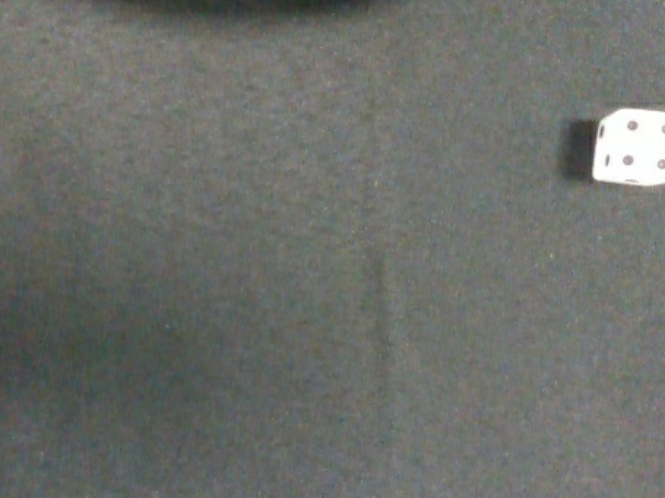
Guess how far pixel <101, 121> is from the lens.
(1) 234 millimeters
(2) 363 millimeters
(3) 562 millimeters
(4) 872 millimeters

(1)

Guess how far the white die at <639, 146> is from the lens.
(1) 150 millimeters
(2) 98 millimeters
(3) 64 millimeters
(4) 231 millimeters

(4)

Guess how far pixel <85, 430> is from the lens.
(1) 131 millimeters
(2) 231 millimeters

(2)

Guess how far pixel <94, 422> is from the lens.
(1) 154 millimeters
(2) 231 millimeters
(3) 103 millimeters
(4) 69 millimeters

(2)

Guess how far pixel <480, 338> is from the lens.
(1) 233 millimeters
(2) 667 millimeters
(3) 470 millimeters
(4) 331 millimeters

(1)

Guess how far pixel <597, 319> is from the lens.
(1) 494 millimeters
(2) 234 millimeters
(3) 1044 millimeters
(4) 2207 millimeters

(2)

